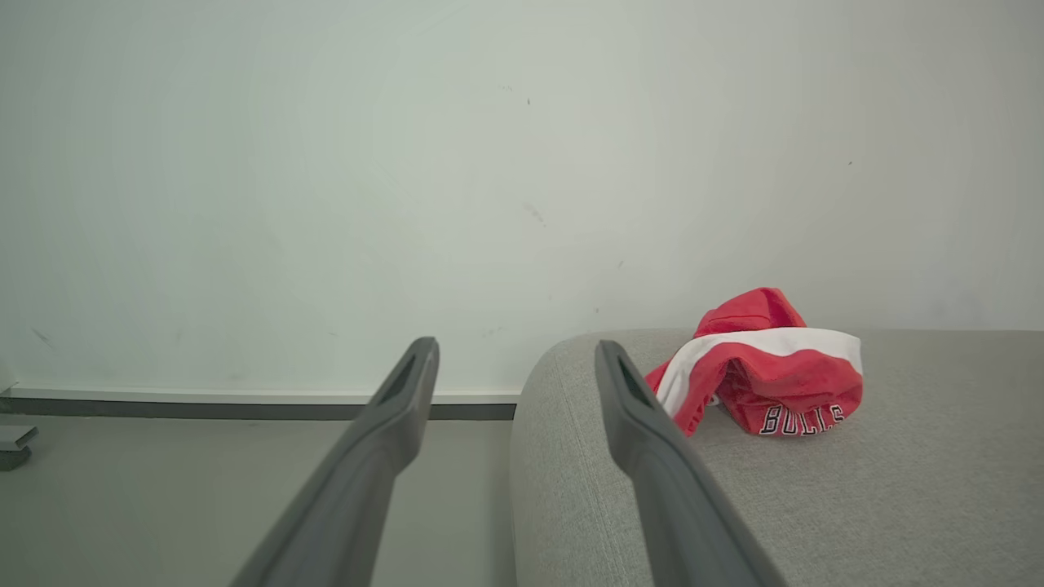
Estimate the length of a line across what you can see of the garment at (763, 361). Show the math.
Physical size ≈ 14.3 cm
Edge pixels: (667, 362), (860, 361)
Apparent size = sqrt((860 - 667)^2 + (362 - 361)^2) = 193 px
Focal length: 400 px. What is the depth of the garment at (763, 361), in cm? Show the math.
Depth = focal length * physical size / apparent size = 400 * 14.3 / 193 = 29.6 cm
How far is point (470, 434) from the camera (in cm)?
81.4
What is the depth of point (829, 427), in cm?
29.4
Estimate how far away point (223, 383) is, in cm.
76.7
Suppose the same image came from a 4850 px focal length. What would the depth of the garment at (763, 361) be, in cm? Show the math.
Depth = focal length * physical size / apparent size = 4850 * 14.3 / 193 = 359.4 cm
